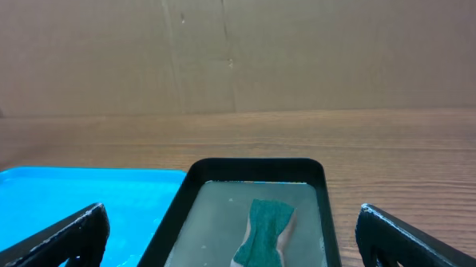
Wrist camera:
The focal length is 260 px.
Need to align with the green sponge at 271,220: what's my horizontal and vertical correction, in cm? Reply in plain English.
The offset is 4.5 centimeters to the right and 15.1 centimeters down.
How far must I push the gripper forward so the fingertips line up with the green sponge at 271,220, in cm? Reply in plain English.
Around 14.8 centimeters forward.
